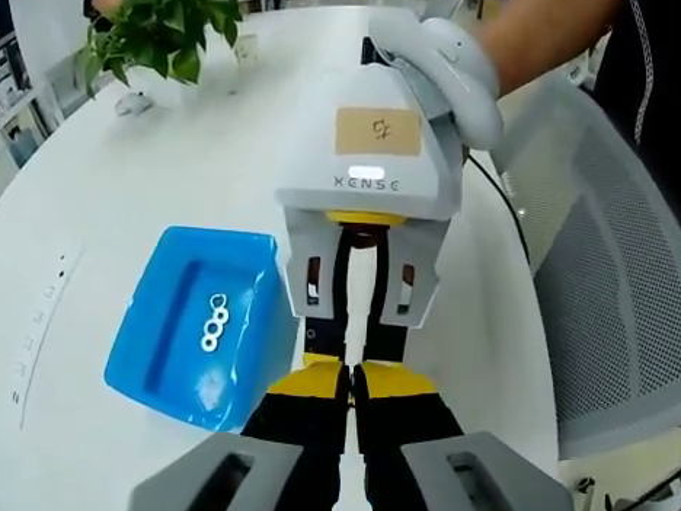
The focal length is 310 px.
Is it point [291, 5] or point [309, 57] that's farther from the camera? point [291, 5]
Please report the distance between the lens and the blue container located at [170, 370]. 23.9 centimetres
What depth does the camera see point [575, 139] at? 27.7 centimetres
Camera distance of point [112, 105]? 63.3 centimetres
